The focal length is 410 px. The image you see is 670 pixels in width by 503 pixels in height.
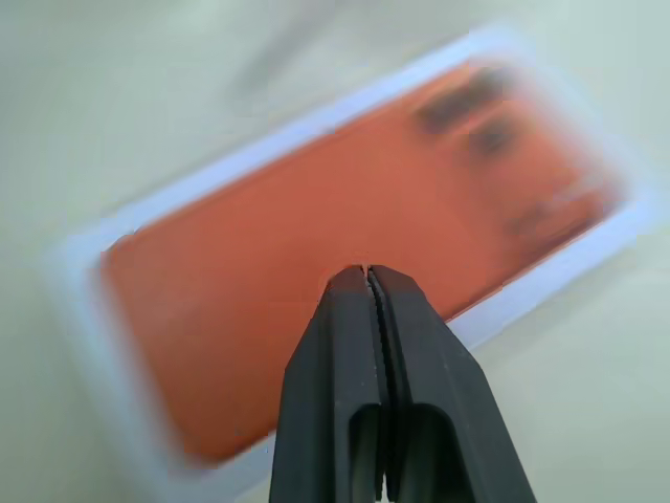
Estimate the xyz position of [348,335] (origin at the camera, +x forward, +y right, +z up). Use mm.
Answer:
(68, 3, -14)

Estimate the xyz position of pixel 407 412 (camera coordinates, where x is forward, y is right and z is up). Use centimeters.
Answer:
(5.9, 1.1, -2.3)

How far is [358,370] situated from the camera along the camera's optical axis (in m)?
0.06

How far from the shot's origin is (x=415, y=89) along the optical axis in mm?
155

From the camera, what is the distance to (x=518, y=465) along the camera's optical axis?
0.05m

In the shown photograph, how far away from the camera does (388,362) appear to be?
0.07m

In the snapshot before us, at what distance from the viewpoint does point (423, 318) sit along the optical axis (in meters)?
0.07

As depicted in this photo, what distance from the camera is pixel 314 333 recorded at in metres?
0.07

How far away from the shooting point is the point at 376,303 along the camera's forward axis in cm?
7.8

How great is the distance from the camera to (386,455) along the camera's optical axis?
6.4 cm

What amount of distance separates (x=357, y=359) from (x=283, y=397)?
0.01 meters

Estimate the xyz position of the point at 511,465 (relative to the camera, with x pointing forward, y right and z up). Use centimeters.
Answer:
(5.4, 2.4, -2.8)

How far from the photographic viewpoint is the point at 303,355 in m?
0.07

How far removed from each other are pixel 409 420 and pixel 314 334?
2.2cm
